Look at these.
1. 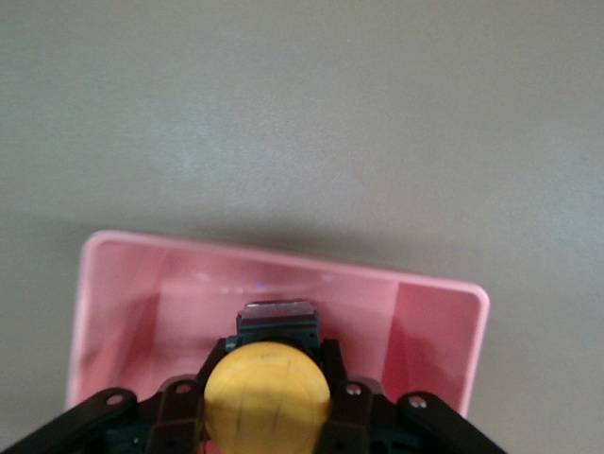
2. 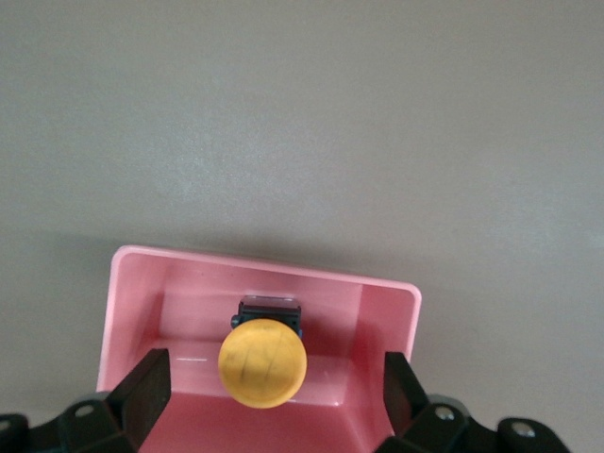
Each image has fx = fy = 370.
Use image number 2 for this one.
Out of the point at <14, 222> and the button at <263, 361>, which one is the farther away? The point at <14, 222>
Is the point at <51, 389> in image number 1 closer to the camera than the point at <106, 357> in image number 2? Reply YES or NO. NO
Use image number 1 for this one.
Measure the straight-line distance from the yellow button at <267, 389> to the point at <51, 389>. ~148 mm
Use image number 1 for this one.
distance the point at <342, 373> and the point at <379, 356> ~83 mm
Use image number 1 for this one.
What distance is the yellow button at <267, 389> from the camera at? ~105 mm
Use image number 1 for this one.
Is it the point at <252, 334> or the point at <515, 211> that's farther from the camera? The point at <515, 211>
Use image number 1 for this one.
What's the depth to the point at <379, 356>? ~204 mm
